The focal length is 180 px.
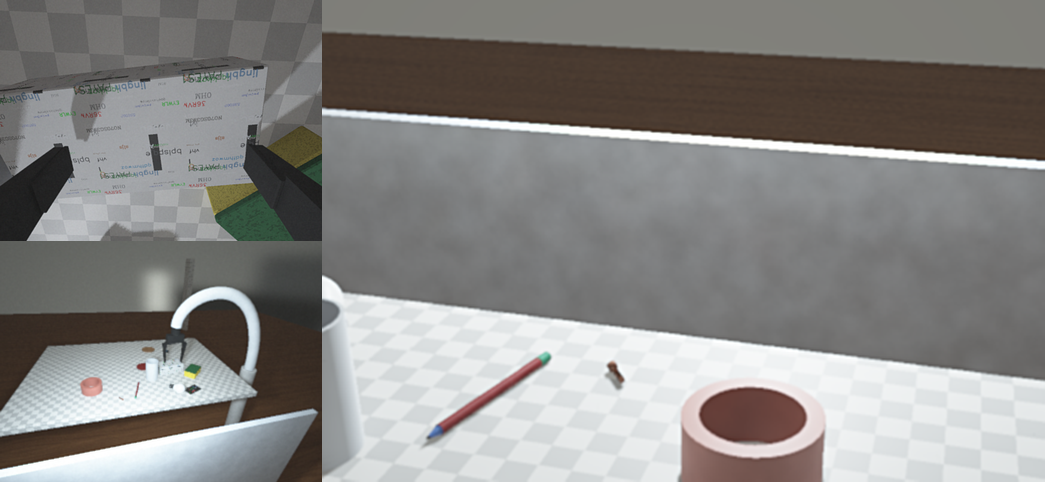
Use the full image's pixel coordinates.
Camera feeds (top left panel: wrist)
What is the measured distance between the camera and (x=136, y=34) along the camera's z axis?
13.2 cm

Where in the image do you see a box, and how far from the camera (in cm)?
[139, 124], 10.3 cm

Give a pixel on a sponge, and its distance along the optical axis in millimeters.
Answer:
(248, 203), 143 millimeters

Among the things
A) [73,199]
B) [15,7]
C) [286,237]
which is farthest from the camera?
[73,199]

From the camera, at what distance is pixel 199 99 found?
9.7cm

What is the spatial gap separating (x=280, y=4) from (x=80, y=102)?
0.143 m

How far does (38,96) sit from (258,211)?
0.172m

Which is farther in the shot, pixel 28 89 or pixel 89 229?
pixel 89 229

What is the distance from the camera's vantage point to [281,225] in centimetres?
15.3

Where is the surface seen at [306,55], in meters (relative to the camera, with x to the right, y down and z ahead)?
(0.108, -0.049, 0.137)

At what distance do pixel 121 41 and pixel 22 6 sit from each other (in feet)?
0.226

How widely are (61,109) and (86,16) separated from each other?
71 millimetres

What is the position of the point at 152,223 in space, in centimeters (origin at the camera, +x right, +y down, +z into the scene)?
(-1.0, 11.9, 21.2)

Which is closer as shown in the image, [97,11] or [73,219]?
[97,11]

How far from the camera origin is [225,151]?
0.110 meters

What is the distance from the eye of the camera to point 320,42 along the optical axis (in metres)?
0.134

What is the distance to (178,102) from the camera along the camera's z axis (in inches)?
3.84

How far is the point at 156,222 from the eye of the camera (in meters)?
0.211

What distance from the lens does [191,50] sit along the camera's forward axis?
13.6 cm
